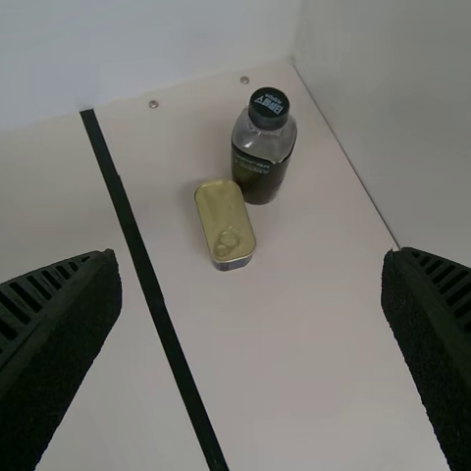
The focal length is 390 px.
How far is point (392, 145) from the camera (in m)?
0.46
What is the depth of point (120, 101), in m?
0.54
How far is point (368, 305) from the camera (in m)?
0.48
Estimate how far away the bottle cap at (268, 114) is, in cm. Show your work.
True size ≈ 4.1 cm
Opposite edges: (268, 87), (268, 130)
Size in the image = 130 - 87 = 43 px
Depth = focal length * true size / size in the image = 390 * 4.1 / 43 = 37.2 cm
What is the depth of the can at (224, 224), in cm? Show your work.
True size ≈ 5.3 cm
Opposite edges: (203, 230), (247, 218)
Size in the image = sqrt((247 - 203)^2 + (230 - 218)^2) = 46 px
Depth = focal length * true size / size in the image = 390 * 5.3 / 46 = 44.9 cm
